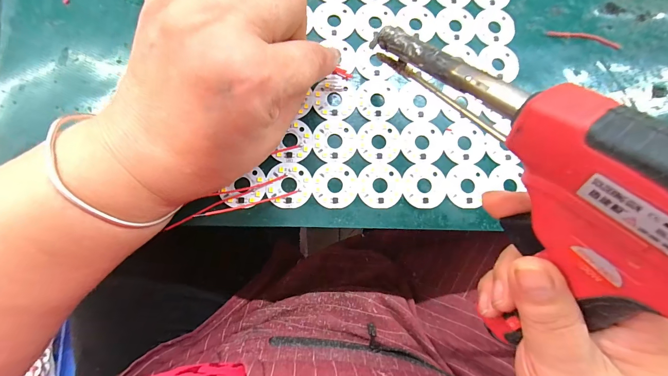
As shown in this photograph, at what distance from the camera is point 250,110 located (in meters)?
0.131

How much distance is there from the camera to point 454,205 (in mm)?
201

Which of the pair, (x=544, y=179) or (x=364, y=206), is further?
(x=364, y=206)

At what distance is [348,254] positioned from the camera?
349 mm

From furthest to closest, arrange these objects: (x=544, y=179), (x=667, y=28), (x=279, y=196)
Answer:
(x=667, y=28), (x=279, y=196), (x=544, y=179)

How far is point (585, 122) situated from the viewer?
100 mm

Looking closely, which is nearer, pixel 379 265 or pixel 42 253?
pixel 42 253

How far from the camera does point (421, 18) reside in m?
0.222

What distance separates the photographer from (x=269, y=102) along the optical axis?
0.134 m

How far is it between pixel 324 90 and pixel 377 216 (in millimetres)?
96

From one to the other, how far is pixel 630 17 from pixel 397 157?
8.82 inches

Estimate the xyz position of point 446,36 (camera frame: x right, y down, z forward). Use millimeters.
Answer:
(85, -114, 221)

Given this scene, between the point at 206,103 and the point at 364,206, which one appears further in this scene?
the point at 364,206

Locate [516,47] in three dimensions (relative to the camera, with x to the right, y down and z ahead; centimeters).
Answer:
(13.9, -10.7, 22.2)

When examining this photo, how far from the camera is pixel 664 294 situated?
100mm

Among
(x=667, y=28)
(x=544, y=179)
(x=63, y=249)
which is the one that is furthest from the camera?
(x=667, y=28)

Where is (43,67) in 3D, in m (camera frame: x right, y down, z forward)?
(-0.200, -0.083, 0.201)

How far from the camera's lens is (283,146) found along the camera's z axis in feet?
0.659

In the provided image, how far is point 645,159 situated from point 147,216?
0.666 ft

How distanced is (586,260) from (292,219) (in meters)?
0.152

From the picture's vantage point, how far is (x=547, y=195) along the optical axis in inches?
4.73

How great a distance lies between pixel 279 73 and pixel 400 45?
7.3cm

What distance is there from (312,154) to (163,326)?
0.226 metres
